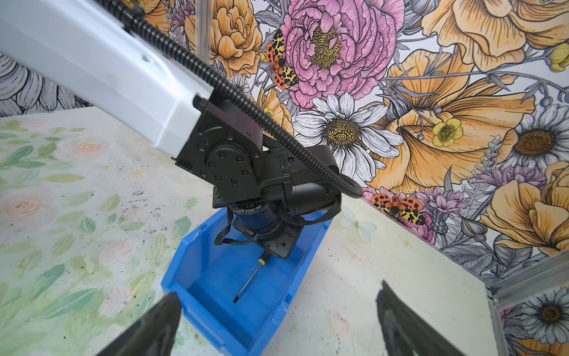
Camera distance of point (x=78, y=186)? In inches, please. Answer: I'd say 15.5 in.
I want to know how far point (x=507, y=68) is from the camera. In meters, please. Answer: It's 0.390 m away.
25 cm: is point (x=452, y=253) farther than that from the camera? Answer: yes
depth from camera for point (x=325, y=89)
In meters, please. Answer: 0.604 m from the camera.
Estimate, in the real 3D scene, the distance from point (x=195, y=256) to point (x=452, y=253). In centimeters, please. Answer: About 69.3 cm.
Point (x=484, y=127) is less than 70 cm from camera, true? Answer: yes
